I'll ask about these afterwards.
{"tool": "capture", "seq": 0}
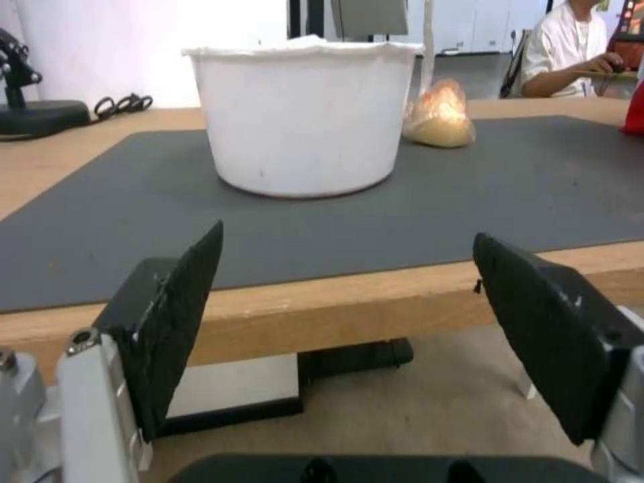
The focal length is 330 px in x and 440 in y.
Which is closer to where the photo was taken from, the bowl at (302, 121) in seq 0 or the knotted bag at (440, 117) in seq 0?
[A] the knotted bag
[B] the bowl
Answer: [B]
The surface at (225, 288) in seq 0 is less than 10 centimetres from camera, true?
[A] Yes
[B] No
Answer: [B]
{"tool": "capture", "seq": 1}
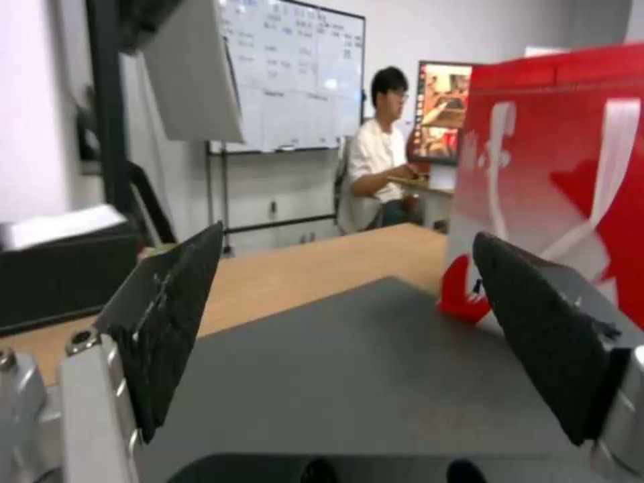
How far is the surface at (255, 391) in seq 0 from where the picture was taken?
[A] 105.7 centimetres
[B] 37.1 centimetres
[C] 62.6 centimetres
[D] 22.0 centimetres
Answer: [A]
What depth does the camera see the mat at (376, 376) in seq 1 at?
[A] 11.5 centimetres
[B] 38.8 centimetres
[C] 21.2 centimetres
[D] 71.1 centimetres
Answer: [B]
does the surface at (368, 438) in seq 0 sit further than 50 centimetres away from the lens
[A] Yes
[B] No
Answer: [A]
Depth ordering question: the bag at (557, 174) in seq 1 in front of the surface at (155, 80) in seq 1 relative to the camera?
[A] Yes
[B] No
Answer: [A]
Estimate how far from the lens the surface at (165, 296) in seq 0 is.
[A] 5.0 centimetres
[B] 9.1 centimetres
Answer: [B]
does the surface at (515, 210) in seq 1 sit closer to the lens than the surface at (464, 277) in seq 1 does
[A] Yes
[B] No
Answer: [A]
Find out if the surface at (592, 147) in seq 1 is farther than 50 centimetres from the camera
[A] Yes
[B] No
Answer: [B]
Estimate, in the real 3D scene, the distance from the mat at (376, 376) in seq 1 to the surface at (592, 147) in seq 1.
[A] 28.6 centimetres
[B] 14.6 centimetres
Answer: [A]
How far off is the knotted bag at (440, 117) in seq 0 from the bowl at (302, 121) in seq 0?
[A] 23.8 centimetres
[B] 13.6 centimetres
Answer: [A]
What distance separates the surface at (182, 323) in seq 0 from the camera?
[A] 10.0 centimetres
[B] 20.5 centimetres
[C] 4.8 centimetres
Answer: [A]
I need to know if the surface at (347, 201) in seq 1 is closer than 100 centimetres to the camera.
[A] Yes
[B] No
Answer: [B]
